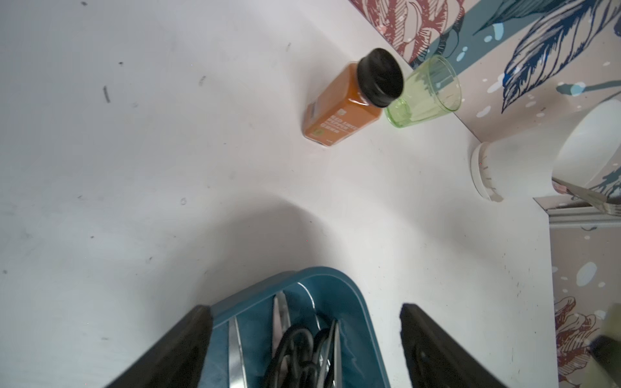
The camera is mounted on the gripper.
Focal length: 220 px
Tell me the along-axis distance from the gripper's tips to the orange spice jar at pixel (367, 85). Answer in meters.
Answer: 0.132 meters
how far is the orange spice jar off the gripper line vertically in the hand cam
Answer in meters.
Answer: 0.079 meters up
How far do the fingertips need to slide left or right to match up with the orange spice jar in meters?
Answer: 0.049 meters right
